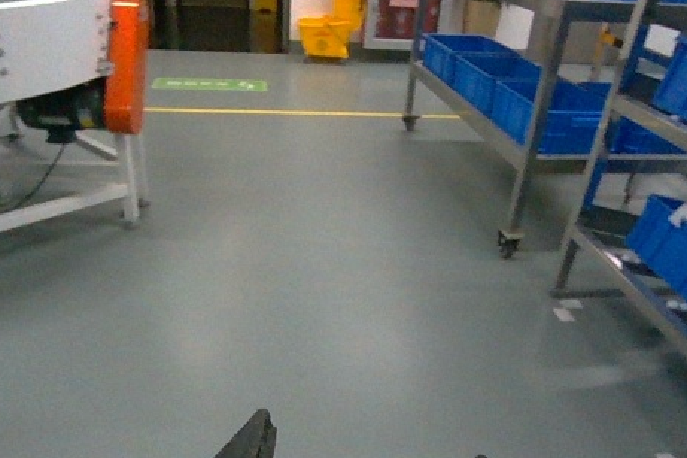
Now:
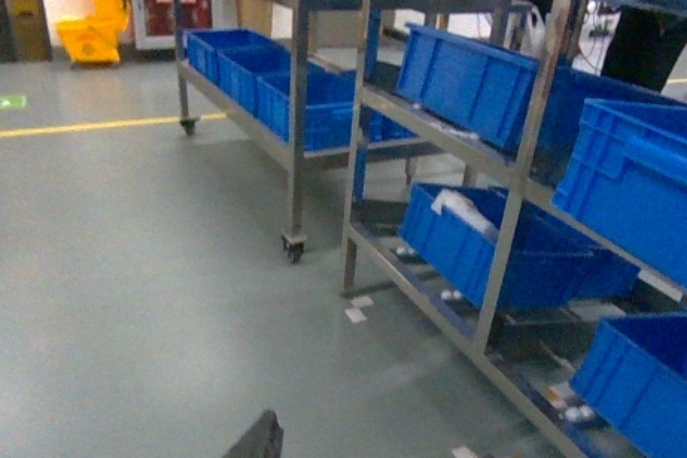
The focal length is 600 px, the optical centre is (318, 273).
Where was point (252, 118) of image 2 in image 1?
[485, 119]
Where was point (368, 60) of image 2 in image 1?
[627, 70]
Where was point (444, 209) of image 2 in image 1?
[684, 223]
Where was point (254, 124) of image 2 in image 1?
[487, 124]
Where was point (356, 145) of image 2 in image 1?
[597, 153]
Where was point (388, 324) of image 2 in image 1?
[597, 327]
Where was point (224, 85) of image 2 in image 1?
[457, 86]
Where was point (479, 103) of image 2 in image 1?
out of view
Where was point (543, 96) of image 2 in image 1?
out of view
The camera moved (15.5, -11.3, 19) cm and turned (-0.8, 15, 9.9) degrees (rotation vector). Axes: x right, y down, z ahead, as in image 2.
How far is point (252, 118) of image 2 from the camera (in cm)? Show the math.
In image 1: (485, 119)
Lens distortion: small
With the camera's turn undone = (485, 119) rotated by (0.8, -15, -9.9) degrees = (296, 103)
Shift in x = 296 - 252 = 44 px
Pixels from centre = 296 - 318 = -22 px
Depth = (focal length * move right - pixels from centre * move ahead) / shift = (600 * 15.5 - (-22) * 19) / 44 = (9300 - (-418)) / 44 = 9718 / 44 = 220.9 cm
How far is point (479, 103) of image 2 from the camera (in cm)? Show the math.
In image 1: out of view, so can't triangulate
Estimated depth: about 125.9 cm
